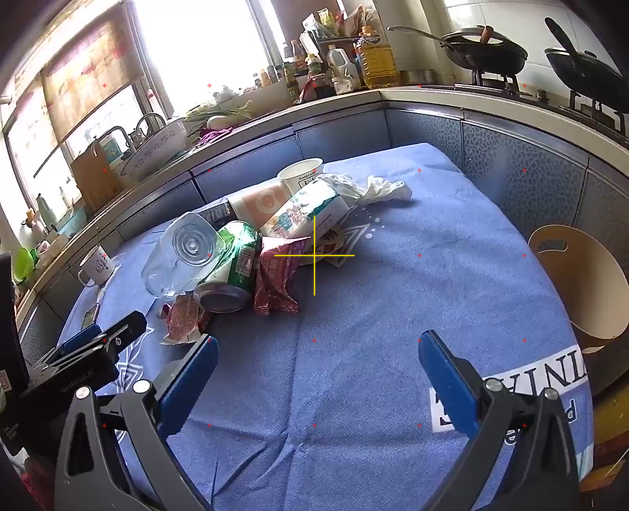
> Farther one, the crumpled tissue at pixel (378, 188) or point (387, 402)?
Farther: the crumpled tissue at pixel (378, 188)
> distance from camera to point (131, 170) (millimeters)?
Its depth is about 643 mm.
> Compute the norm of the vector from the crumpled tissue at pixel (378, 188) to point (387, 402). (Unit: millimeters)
roughly 239 mm
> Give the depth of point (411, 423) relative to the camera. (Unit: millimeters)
Somewhere near 135 mm.
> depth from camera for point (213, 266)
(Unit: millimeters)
232 mm or so.
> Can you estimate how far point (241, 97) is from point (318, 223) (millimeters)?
Just about 1143 mm.
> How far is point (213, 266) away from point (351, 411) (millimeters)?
Around 187 mm, point to point.
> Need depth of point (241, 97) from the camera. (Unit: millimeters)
956 mm or so.
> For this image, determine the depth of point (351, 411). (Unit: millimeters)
Around 155 mm.
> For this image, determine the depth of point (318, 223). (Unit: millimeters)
I'd estimate 257 mm.
